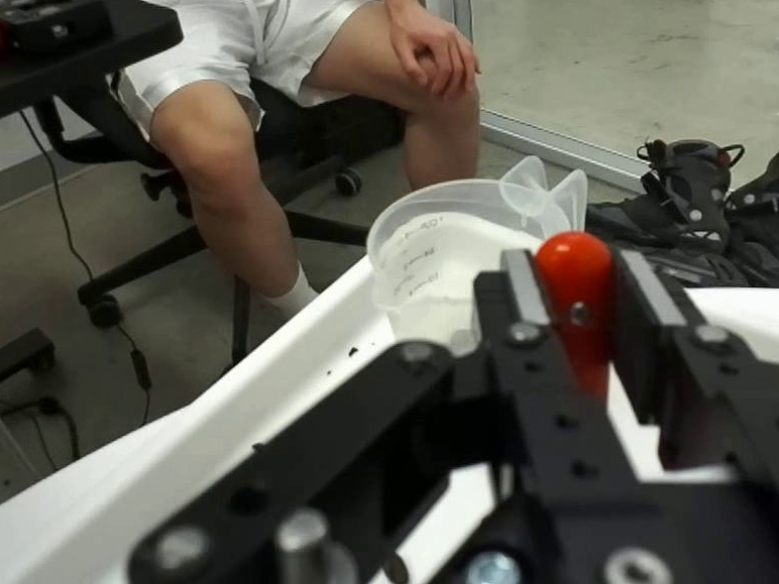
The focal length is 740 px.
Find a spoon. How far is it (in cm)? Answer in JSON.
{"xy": [578, 290], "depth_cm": 16.0}
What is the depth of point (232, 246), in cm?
103.1
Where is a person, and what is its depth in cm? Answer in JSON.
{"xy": [313, 24], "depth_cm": 111.5}
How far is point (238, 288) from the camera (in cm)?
132.5
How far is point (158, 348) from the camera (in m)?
1.37
